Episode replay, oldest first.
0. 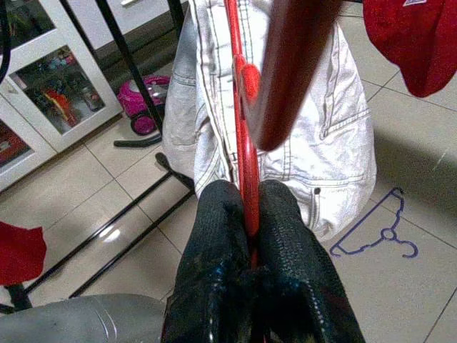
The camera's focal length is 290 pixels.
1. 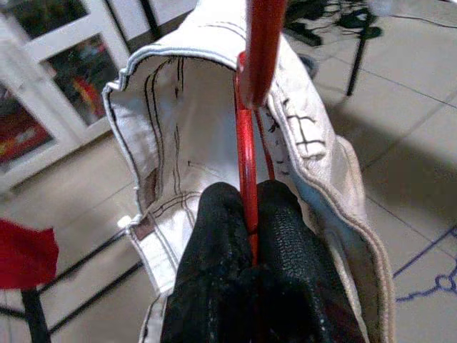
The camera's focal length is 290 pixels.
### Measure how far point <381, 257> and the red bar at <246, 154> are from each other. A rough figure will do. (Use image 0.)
905 millimeters

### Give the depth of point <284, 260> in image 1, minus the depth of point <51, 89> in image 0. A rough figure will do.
-1115 millimeters

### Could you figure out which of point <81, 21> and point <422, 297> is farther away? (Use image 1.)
point <81, 21>

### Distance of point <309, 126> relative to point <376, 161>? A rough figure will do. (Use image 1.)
1031 millimeters

